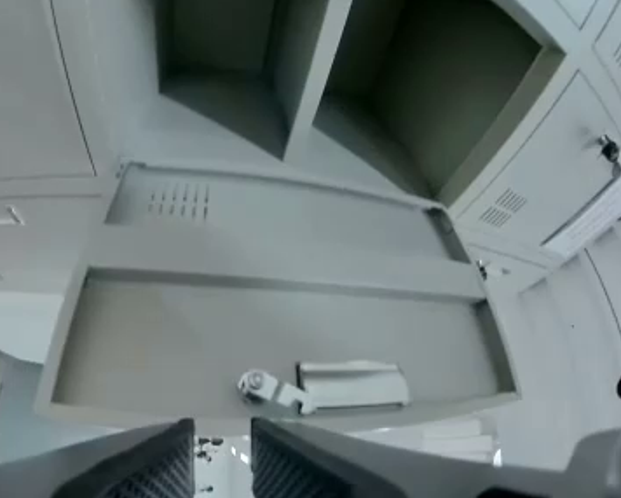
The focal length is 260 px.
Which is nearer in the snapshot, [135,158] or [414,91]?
[135,158]

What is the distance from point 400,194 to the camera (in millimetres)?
350

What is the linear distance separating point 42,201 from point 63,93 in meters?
0.183

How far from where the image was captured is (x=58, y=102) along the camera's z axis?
0.169 m

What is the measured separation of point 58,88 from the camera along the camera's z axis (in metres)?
0.160

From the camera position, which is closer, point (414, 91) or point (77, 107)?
point (77, 107)

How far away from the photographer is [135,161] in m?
0.243

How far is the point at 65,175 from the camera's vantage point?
0.757ft

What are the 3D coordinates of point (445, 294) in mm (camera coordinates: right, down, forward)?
(140, 42, 272)

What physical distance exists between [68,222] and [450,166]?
1.847ft

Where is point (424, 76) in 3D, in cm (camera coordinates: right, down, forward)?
(22.4, -31.2, 46.5)

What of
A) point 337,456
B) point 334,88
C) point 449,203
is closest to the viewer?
point 337,456

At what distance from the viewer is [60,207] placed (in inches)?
10.25

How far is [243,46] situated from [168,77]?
0.182m

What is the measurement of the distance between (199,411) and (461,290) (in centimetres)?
28.0

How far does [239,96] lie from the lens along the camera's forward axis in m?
0.433

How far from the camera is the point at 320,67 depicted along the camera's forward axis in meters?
0.259
